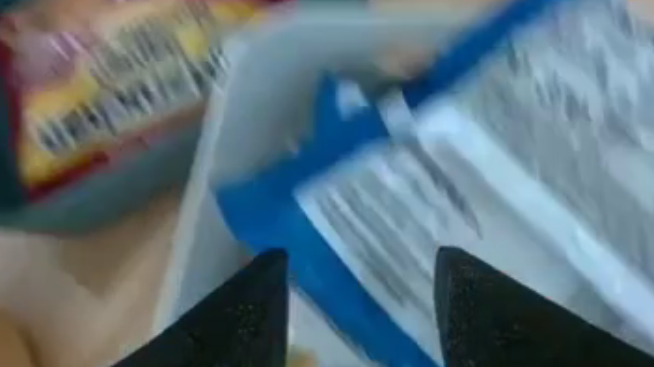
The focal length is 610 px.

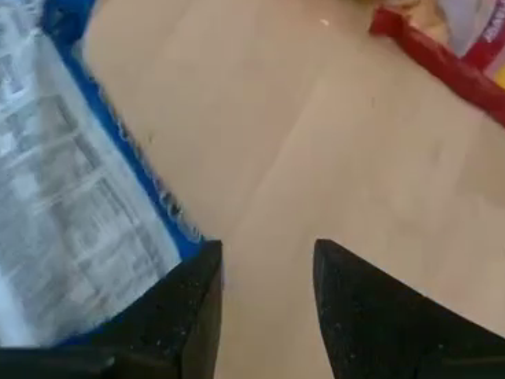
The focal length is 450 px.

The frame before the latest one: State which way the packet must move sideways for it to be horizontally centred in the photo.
right
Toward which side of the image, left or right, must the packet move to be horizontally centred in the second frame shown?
left
